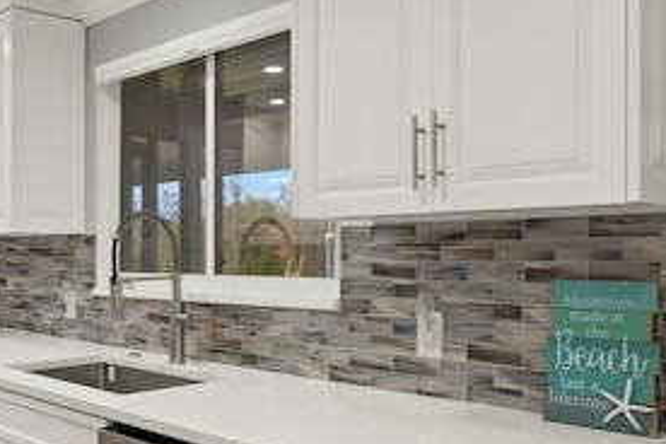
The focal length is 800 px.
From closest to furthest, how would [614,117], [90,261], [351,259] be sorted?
[614,117]
[351,259]
[90,261]

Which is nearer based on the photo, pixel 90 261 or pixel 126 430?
pixel 126 430

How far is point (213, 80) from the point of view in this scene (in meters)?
2.95

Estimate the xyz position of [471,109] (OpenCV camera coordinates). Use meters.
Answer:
(0.27, -0.22, 1.66)

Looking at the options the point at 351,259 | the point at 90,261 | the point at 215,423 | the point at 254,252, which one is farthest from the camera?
the point at 90,261

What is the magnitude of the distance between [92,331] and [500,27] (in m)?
2.34

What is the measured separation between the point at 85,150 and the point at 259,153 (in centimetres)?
98

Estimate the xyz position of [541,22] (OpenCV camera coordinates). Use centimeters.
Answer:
(39, -37, 157)

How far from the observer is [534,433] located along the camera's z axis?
5.81ft

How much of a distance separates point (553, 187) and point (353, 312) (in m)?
0.94

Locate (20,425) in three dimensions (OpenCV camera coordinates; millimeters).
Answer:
(-933, 609, 2294)

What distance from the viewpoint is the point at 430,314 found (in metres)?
2.16

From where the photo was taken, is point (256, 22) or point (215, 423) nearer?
point (215, 423)

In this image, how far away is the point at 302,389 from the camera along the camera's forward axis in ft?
7.48

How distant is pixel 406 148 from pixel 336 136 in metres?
0.21

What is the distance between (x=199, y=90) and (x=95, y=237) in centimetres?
83

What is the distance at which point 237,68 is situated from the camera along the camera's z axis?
2.87 m

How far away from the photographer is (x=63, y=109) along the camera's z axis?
332 cm

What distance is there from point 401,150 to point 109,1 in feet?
6.27

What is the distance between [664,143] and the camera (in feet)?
5.09

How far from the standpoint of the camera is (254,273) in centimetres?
279

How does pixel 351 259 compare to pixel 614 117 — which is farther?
pixel 351 259
